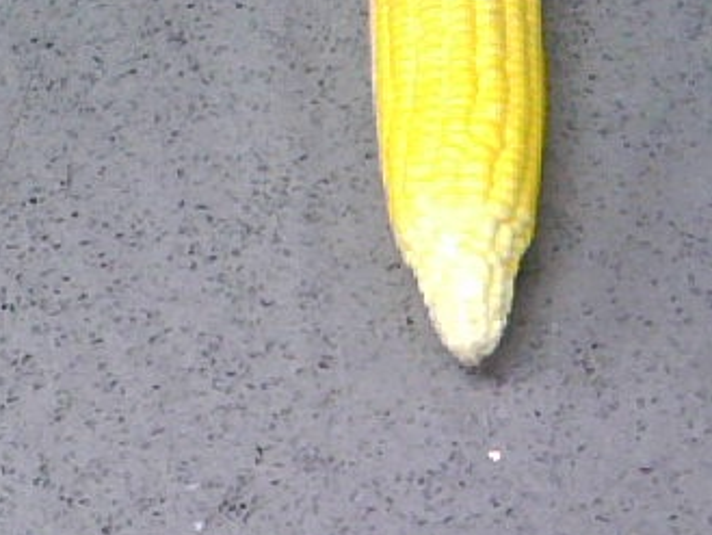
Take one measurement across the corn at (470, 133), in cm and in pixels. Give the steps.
Physical size ≈ 4.5 cm
Opposite edges: (377, 137), (546, 130)
Size in pixels = √((546 - 377)² + (137 - 130)²) = 169 px
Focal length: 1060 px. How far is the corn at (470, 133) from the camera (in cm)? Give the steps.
Depth = focal length · physical size / size in pixels = 1060 · 4.5 / 169 = 28.2 cm
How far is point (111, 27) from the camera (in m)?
0.347
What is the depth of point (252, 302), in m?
0.295
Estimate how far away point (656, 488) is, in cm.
26.8
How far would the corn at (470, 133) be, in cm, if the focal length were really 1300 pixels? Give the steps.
Depth = focal length · physical size / size in pixels = 1300 · 4.5 / 169 = 34.6 cm
